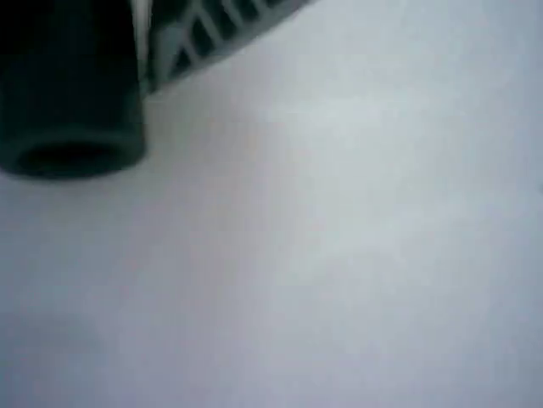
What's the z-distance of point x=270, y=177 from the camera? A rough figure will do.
~15 centimeters.

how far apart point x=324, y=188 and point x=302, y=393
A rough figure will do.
~9 centimeters.

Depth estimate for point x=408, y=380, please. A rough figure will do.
~17 centimeters.

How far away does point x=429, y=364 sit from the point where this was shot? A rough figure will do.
~17 centimeters.

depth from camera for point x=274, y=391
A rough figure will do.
~16 centimeters.

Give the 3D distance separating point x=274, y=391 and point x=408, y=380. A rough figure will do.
~6 centimeters.

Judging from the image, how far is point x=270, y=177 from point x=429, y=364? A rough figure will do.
~11 centimeters.

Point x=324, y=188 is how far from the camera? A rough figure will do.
~15 centimeters.

